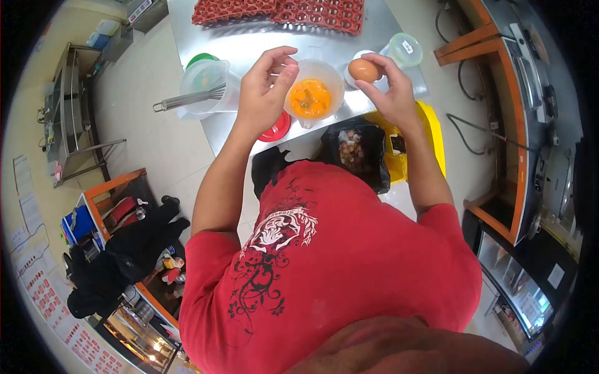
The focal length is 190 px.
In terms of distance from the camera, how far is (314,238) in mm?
240

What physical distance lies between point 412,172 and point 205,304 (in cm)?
44.5

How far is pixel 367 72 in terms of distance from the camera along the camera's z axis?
261mm

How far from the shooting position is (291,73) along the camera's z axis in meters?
0.22

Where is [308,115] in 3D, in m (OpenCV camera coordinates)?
(0.035, -0.192, 0.500)

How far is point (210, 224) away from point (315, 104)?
0.40 meters

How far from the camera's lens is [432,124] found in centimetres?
48.9

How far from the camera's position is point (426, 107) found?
50.0 centimetres

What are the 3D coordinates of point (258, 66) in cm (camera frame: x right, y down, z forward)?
(-5.0, -16.0, 22.0)

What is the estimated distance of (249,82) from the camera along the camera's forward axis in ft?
0.75

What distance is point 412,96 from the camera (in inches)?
9.87

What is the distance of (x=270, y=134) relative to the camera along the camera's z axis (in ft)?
1.98

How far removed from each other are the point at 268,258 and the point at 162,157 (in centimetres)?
176.3

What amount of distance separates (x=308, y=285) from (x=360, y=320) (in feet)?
0.22

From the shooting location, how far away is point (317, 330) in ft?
0.47

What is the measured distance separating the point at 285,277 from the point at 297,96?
1.500 feet

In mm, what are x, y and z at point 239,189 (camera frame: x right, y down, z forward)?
(-105, 7, 355)
